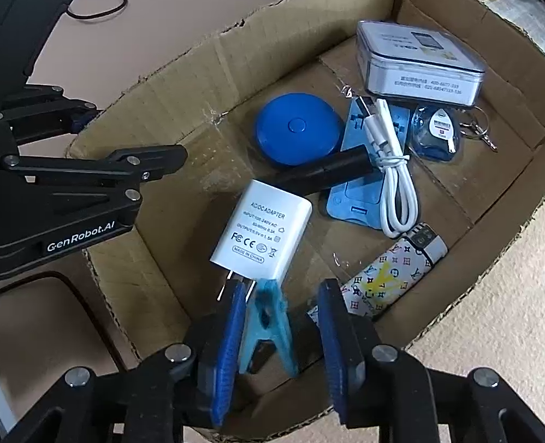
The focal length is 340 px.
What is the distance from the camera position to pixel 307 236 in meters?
0.18

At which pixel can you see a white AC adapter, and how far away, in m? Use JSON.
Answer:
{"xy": [262, 231], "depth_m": 0.161}

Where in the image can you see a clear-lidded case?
(418, 64)

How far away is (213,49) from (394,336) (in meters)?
0.17

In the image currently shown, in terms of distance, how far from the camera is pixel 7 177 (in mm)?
99

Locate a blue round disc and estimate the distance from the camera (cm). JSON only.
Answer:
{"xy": [298, 129], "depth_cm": 18.8}

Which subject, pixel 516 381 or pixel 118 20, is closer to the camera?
pixel 516 381

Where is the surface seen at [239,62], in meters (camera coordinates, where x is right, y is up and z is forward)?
(-0.020, 0.094, 0.184)

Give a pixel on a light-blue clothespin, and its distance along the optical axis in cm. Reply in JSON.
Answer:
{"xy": [265, 328], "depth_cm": 14.9}

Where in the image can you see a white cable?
[391, 163]

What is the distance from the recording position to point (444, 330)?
167 millimetres

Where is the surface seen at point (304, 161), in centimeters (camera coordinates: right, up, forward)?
(1.8, 3.3, 18.3)

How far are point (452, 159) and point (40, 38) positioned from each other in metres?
0.21

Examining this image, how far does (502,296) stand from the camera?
0.546 feet

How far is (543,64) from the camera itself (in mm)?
135

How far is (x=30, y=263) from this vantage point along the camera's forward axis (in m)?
0.10

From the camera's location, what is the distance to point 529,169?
0.536 feet

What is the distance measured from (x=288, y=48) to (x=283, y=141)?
0.07m

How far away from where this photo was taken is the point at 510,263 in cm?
17.0

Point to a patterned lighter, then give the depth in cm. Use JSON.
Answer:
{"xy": [394, 269], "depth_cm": 16.2}

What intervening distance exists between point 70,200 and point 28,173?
0.079 feet

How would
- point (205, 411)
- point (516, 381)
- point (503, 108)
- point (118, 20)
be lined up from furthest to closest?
point (118, 20)
point (503, 108)
point (516, 381)
point (205, 411)

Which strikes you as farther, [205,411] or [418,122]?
[418,122]
